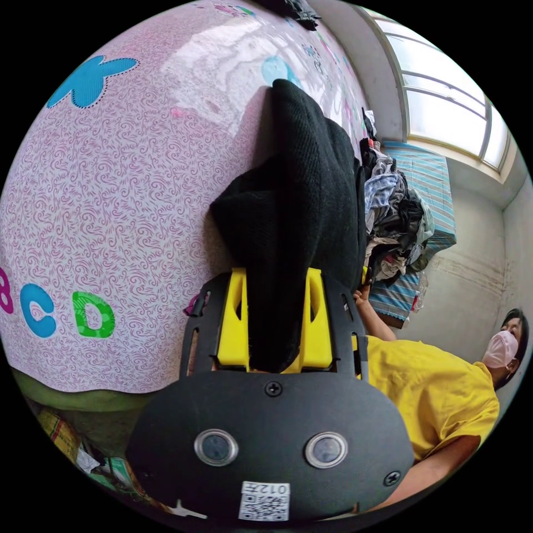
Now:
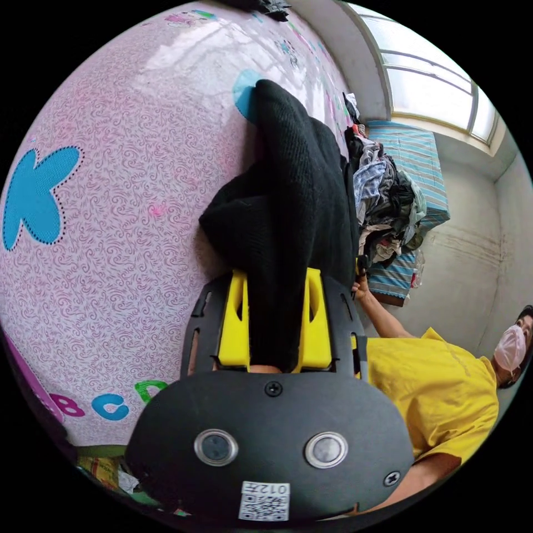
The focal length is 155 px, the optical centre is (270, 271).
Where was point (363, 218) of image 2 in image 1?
[371, 227]
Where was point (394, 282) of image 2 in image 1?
[395, 302]
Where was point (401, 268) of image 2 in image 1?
[403, 289]
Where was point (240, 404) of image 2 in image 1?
on the gripper
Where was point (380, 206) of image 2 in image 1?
[389, 218]
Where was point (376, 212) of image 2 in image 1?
[384, 224]
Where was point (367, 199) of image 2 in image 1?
[376, 208]
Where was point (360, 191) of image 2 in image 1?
[370, 199]
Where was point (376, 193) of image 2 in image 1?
[386, 204]
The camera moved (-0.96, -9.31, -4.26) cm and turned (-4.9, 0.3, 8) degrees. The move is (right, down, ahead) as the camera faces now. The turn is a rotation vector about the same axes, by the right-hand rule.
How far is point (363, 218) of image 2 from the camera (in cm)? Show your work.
Same point in image 1: (371, 227)
Lens distortion: too large to triangulate
Depth by eye ~ 83.1 cm
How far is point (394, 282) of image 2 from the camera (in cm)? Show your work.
Same point in image 1: (395, 302)
Lens distortion: too large to triangulate
Depth by eye ~ 142.3 cm
